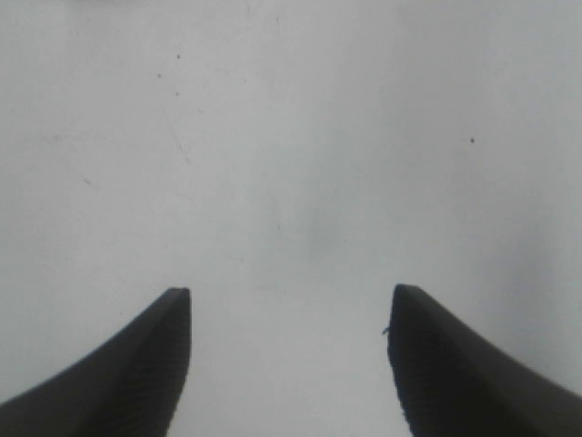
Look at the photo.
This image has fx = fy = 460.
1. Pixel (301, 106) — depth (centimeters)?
27.8 cm.
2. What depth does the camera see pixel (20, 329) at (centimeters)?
27.6 cm.
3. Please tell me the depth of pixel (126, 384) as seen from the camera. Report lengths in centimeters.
7.6 cm.
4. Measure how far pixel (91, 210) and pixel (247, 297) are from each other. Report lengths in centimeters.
10.5 cm.
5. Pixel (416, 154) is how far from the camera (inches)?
11.2 in.
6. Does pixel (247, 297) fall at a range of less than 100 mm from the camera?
No.
